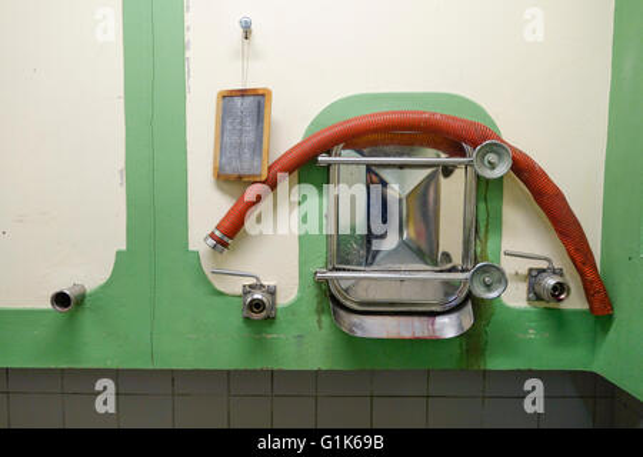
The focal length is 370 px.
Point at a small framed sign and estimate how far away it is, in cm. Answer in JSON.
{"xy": [242, 134], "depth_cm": 106.0}
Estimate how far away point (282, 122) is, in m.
1.082
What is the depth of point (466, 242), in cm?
108.8
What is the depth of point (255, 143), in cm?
105.6
